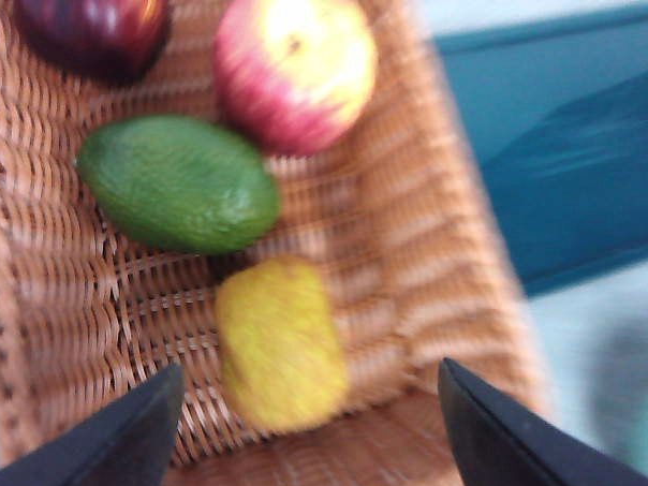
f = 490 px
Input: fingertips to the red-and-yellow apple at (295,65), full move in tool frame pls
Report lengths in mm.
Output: 8 mm left, 75 mm up and 100 mm forward
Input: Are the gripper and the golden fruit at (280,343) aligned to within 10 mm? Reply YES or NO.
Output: NO
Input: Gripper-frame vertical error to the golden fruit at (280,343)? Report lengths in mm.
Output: 25 mm down
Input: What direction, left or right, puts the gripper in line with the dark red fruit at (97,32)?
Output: Left
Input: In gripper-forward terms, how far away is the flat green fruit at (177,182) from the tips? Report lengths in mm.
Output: About 83 mm
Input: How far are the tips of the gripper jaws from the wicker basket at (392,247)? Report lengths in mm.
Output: About 128 mm
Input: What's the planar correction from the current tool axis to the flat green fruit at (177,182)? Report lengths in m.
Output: 0.054 m left and 0.032 m up
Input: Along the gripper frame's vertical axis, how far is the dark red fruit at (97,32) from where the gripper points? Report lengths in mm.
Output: 87 mm up
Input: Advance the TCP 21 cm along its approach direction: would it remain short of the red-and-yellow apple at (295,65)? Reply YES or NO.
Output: NO
